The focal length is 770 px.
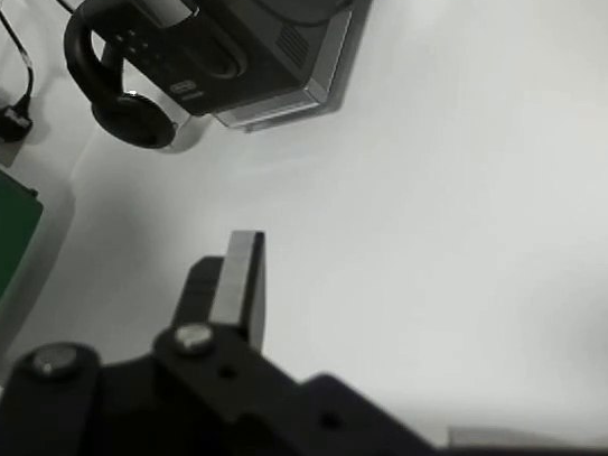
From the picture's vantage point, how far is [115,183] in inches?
44.10

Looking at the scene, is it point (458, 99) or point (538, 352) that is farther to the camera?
point (458, 99)

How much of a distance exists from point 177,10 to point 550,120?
0.361 meters

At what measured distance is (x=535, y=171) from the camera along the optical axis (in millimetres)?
671

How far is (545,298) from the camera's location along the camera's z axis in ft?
1.979

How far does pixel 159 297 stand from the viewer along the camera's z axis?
91.3cm

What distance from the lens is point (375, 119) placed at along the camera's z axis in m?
0.840

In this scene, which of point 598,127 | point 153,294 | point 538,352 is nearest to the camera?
point 538,352

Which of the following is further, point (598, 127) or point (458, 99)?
point (458, 99)

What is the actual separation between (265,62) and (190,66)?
0.275ft

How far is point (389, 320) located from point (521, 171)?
177 millimetres

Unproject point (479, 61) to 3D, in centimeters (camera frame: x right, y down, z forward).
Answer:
(18.2, -17.3, 78.6)

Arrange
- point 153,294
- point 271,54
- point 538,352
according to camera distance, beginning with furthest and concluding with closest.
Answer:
point 153,294
point 271,54
point 538,352

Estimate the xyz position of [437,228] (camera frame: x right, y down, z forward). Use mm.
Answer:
(123, -1, 707)

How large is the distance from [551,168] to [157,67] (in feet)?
1.380

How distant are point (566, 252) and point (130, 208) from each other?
0.635 meters

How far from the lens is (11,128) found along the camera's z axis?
3.764 ft

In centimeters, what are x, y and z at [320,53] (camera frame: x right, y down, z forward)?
(1.9, -19.3, 83.6)

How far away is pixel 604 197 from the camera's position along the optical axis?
61.5 centimetres

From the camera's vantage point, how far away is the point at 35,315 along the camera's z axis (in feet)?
3.499

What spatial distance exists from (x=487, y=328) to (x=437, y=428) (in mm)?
88

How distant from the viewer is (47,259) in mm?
1124
